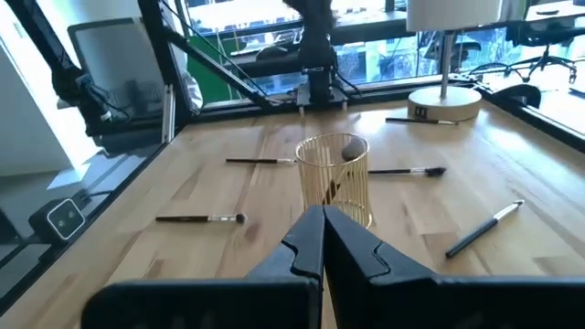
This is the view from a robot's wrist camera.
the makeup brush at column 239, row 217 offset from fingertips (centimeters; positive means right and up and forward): [-9.0, -14.9, 24.9]
